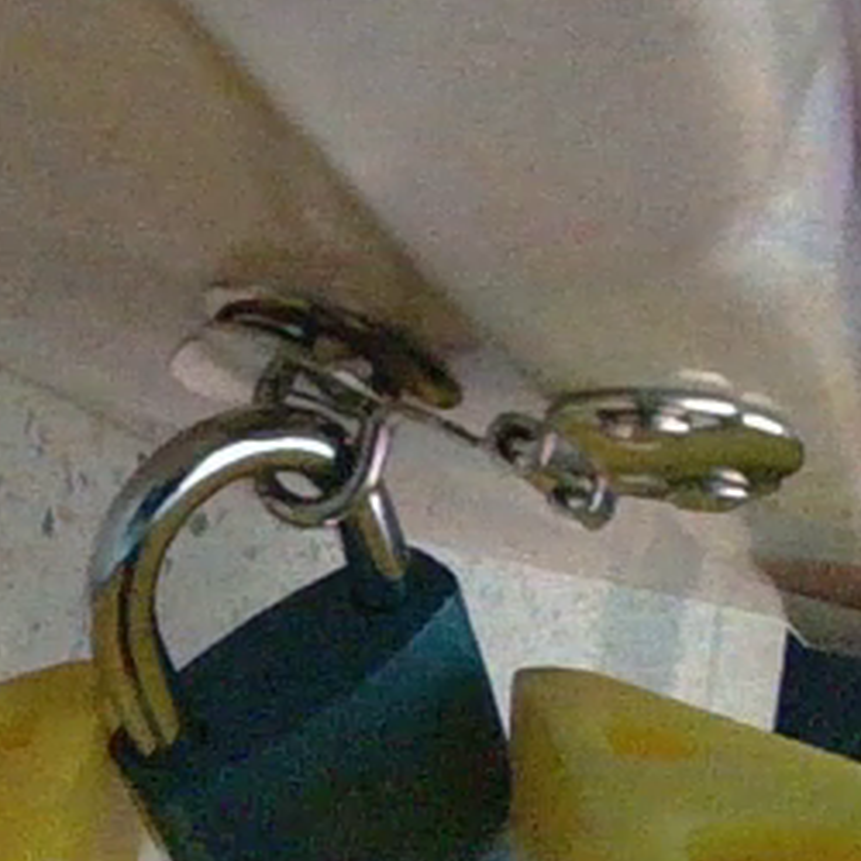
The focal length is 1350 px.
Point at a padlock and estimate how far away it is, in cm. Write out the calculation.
Position in the image: (315, 769)
Edges: (131, 785), (469, 630)
Apparent span = √((469 - 131)² + (785 - 630)²) = 372 px
True span ≈ 2.4 cm
Distance = focal length × true span / apparent span = 1350 × 2.4 / 372 = 8.7 cm
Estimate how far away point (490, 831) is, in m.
0.090
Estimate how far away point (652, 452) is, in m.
0.089
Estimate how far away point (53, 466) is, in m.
0.147
